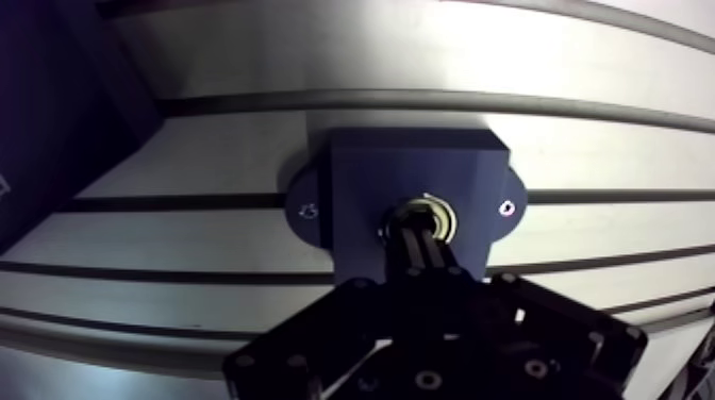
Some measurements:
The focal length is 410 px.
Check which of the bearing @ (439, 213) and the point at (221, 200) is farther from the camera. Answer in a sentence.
Comparing the bearing @ (439, 213) with the point at (221, 200), the object at greater depth is the point at (221, 200).
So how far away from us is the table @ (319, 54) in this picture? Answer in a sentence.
Along the camera's viewing axis, the table @ (319, 54) is 16.2 centimetres out.
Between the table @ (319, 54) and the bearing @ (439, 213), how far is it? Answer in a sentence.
Going straight from the bearing @ (439, 213) to the table @ (319, 54) covers 8.4 centimetres.
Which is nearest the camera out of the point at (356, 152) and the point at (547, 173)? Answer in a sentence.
The point at (356, 152) and the point at (547, 173) differ in depth, and the closer of them is the point at (356, 152).
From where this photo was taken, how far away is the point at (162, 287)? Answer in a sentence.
The point at (162, 287) lies at roughly 22.7 centimetres from the camera.
